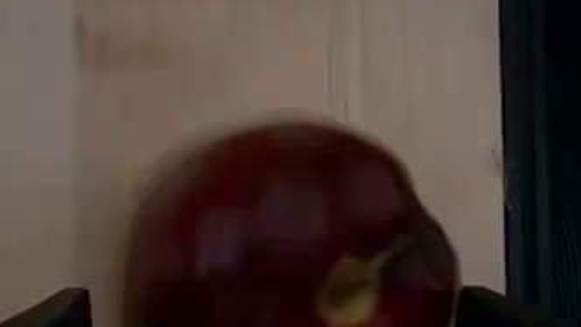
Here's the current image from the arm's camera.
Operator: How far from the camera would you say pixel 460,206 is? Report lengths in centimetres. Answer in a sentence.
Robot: The camera is 20.8 cm from pixel 460,206.
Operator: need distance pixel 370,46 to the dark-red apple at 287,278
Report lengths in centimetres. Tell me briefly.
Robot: Just about 11.5 cm.
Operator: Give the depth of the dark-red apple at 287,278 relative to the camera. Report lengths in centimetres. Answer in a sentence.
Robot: It's about 10.6 cm away.
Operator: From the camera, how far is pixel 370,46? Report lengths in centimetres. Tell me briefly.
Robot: Roughly 20.0 cm.
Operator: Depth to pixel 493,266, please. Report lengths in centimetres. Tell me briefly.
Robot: Depth: 21.2 cm.
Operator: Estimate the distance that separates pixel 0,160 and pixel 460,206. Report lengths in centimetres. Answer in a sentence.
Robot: My estimate is 15.2 cm.
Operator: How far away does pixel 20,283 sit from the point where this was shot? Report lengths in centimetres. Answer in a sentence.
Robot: Its depth is about 15.0 cm.
